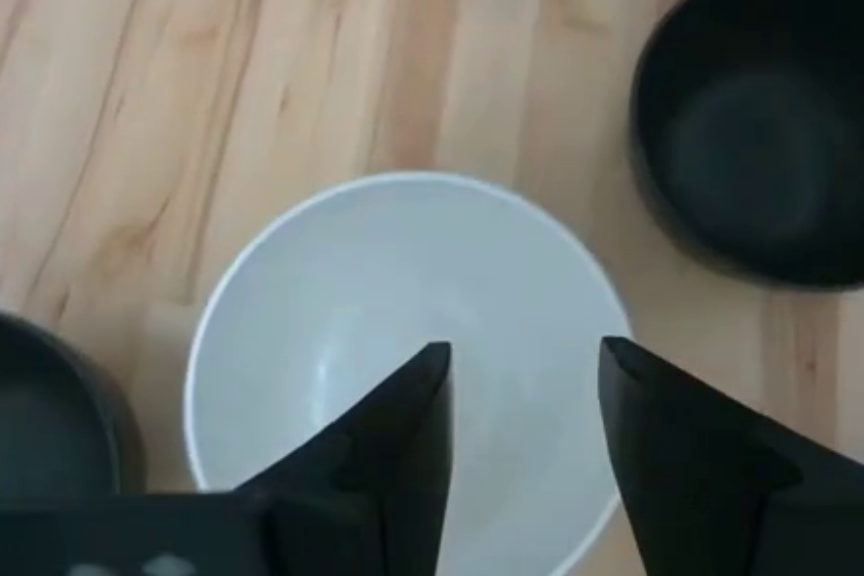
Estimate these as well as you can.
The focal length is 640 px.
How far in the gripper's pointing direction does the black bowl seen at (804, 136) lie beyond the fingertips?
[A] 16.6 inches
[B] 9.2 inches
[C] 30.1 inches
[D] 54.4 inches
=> [B] 9.2 inches
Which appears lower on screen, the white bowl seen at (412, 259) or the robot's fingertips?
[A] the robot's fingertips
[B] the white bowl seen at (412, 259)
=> [A] the robot's fingertips
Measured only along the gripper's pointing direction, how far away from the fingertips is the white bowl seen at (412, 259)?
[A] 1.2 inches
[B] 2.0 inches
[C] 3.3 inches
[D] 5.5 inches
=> [D] 5.5 inches
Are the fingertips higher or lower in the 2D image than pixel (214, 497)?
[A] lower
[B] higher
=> [B] higher
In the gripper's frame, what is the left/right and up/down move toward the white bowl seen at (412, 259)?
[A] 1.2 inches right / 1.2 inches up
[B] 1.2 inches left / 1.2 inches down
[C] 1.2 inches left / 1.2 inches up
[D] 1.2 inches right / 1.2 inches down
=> [B] 1.2 inches left / 1.2 inches down
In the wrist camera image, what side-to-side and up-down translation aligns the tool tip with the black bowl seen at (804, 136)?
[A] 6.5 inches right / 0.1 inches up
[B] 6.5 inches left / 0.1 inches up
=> [A] 6.5 inches right / 0.1 inches up
